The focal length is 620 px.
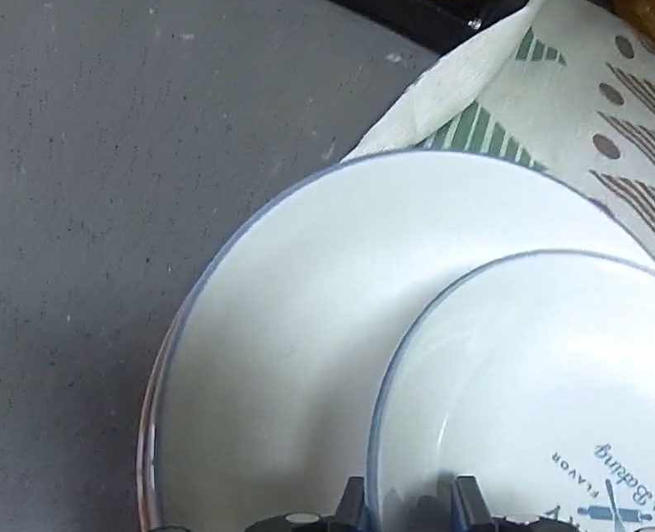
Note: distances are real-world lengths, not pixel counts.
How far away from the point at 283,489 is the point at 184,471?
0.030 m

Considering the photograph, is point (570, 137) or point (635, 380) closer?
point (635, 380)

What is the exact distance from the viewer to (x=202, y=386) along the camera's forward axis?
148 millimetres

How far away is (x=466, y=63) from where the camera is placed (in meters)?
0.240

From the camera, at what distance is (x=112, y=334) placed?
0.192 metres

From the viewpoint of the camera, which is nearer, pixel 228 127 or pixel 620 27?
pixel 228 127

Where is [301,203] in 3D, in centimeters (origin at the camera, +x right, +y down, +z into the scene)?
(-0.7, -1.7, 17.0)

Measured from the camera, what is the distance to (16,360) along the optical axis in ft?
0.590

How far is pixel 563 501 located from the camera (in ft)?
0.534

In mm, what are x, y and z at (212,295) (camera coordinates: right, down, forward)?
(-29, 7, 155)

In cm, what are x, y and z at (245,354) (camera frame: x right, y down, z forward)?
(-2.1, 2.2, 15.7)

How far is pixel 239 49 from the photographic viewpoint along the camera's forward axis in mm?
251

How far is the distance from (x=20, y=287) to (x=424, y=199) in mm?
135

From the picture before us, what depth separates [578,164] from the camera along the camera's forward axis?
0.914ft

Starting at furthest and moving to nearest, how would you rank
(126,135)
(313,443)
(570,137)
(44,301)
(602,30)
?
1. (602,30)
2. (570,137)
3. (126,135)
4. (44,301)
5. (313,443)

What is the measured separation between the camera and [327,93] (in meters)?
0.255

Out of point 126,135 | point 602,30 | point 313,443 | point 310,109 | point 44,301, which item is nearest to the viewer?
point 313,443

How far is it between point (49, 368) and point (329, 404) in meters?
0.092

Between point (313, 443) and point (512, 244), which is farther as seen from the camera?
point (512, 244)

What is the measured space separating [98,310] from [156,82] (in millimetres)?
96

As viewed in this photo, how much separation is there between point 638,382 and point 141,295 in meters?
0.166

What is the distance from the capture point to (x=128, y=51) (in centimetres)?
23.6
